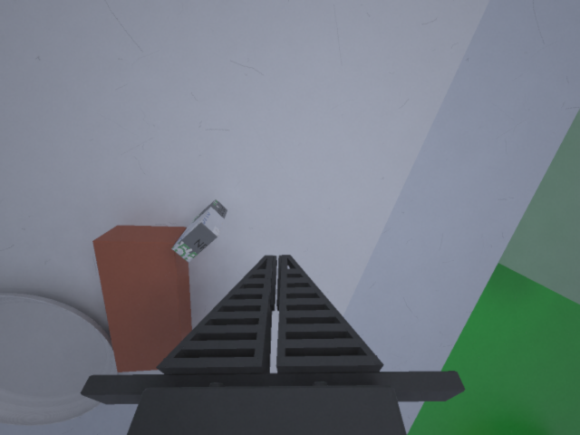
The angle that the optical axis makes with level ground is 70 deg.
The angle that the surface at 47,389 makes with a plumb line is 90 deg.
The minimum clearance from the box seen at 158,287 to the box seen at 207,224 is 1.1 centimetres.
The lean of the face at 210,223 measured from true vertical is 0 deg.
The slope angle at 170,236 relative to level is 90 deg.
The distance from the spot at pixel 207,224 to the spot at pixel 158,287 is 8.3 centimetres.
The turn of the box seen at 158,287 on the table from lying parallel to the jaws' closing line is 83 deg.
